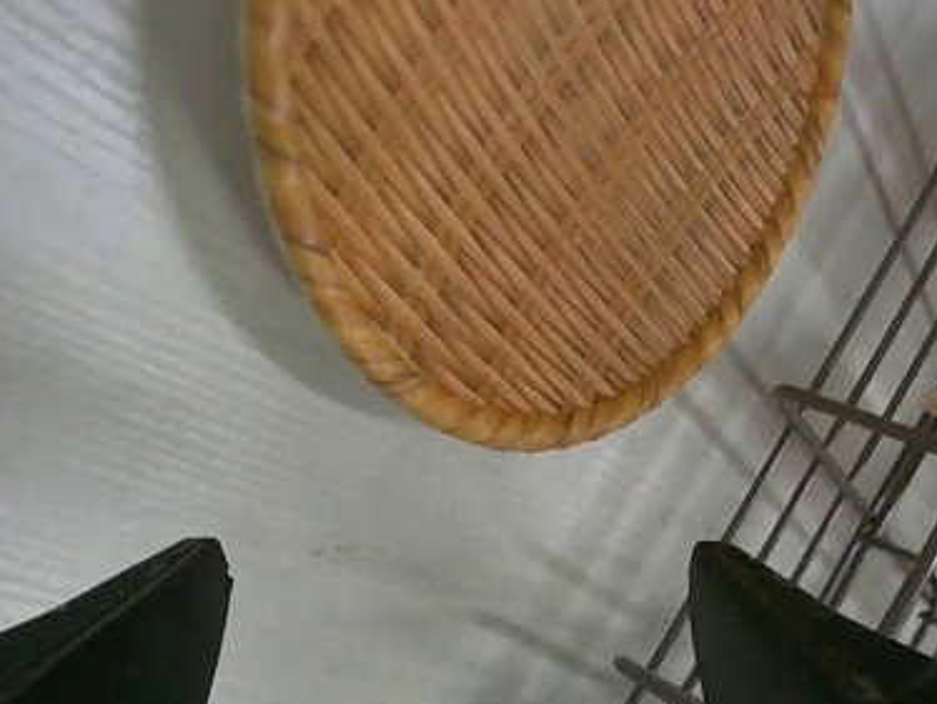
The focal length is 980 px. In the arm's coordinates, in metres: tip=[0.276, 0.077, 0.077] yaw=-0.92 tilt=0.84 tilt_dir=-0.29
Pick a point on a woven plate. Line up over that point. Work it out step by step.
Woven plate: pixel (547, 63)
Going straight down, the gripper lands at: (235, 422)
Error right in the image ≈ 0.075 m
Error up in the image ≈ 0.064 m
Image right, in the arm's axes = (cos(yaw), sin(yaw)) = (cos(-0.92), sin(-0.92)) = (0.606, -0.796)
Image up, in the arm's axes = (-sin(yaw), cos(yaw)) = (0.796, 0.606)
Move = error right * image right + error up * image up = 0.075 * (0.606, -0.796) + 0.064 * (0.796, 0.606) = (0.096, -0.021) m
Goal = tip + move = (0.276, 0.077) + (0.096, -0.021) = (0.372, 0.056) m
Length of the move = sqrt(0.096^2 + (-0.021)^2) = 0.098 m
Lined up to begin with (within 0.02 m)? 0.098 >= 0.02, so no
